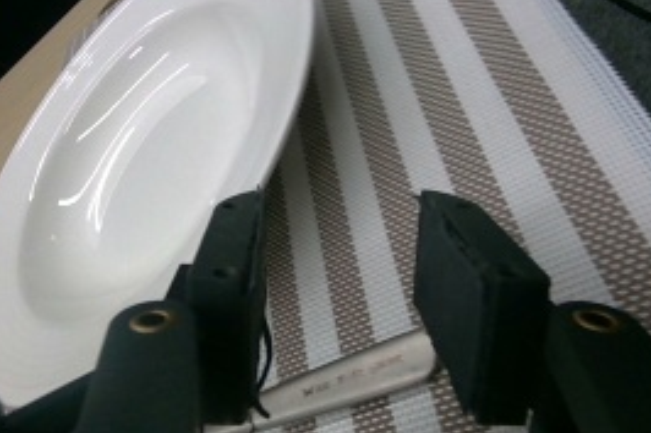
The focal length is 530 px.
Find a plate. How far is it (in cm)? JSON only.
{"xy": [145, 150], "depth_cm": 26.9}
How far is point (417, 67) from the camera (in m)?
0.181
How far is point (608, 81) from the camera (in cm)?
13.6
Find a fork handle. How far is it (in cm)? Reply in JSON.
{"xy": [353, 375], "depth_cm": 13.8}
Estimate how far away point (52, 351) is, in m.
0.192
